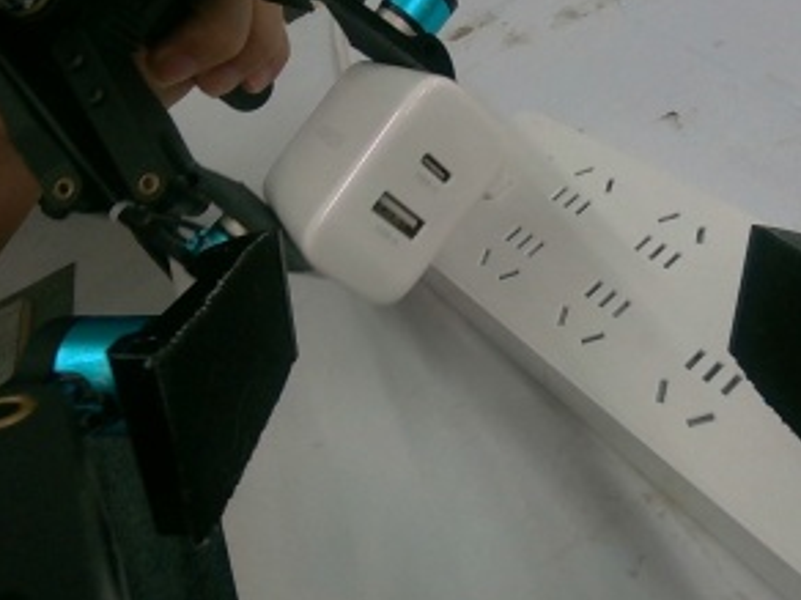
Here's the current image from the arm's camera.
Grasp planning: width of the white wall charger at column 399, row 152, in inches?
About 2in, judging by the image.

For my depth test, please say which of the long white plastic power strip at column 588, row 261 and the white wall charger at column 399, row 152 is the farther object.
the long white plastic power strip

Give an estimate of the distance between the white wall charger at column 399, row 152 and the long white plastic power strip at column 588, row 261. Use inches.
Approximately 4in.

